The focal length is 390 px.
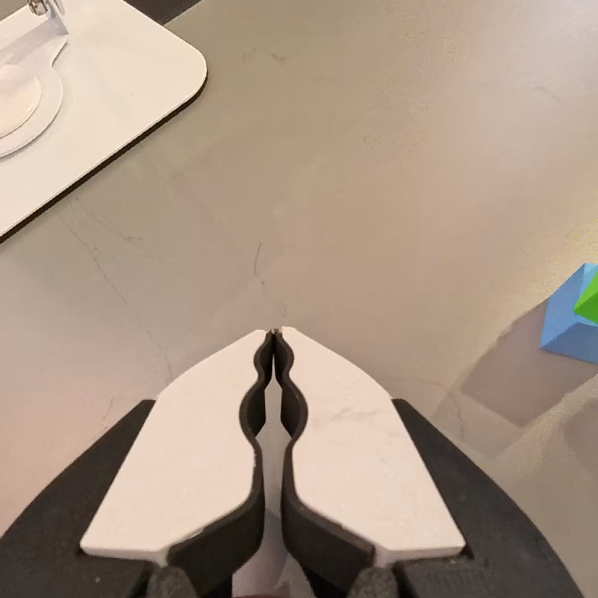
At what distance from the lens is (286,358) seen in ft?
0.367

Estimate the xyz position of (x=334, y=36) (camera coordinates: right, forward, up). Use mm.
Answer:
(19, 269, 151)

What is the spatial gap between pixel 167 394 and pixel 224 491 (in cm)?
3.3

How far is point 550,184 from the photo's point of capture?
20.5 cm

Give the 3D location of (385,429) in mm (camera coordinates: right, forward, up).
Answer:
(19, 83, -29)

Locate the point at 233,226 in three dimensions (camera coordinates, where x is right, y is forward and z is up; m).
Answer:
(-0.033, 0.204, 0.033)

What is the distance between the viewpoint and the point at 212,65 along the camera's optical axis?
26.5 cm

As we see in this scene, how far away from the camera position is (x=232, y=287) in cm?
18.7

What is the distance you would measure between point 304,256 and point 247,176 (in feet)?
0.194

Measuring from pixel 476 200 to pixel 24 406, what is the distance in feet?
0.749

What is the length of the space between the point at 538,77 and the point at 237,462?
0.259m

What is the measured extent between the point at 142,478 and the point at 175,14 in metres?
0.316

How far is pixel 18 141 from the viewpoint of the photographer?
0.762ft

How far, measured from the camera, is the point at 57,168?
226 millimetres

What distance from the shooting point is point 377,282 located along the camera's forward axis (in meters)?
0.184

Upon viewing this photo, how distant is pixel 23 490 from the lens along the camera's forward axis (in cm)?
14.4

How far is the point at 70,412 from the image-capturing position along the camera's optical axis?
0.160 meters
